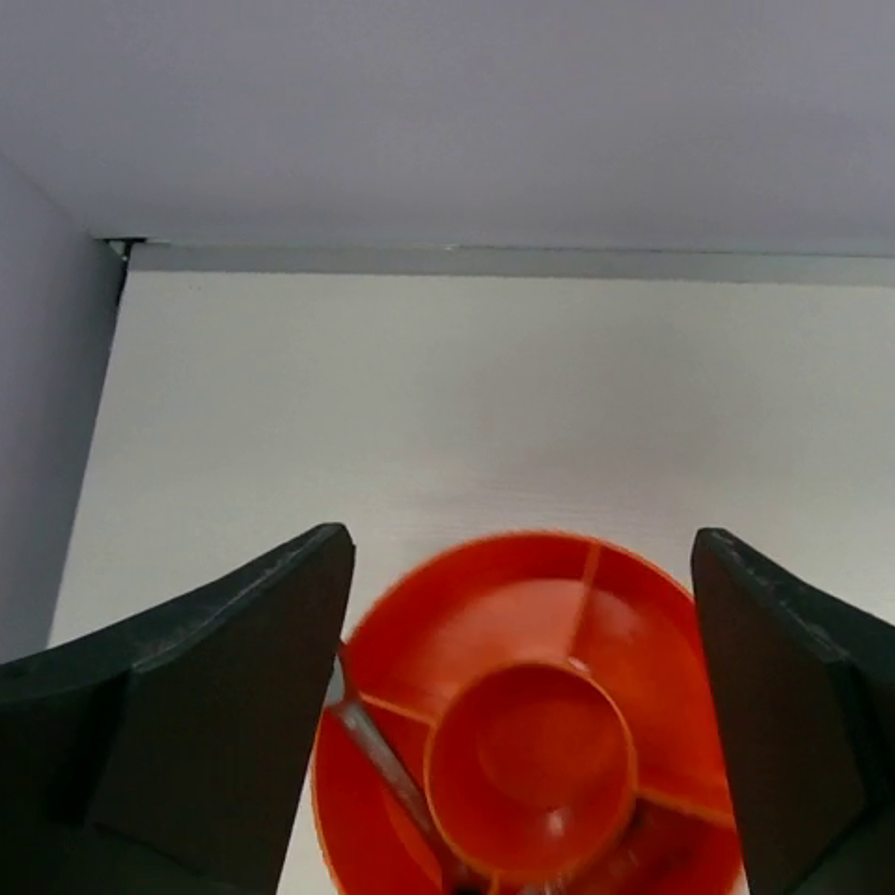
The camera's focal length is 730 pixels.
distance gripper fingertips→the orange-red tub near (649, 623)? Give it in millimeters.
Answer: About 134 mm.
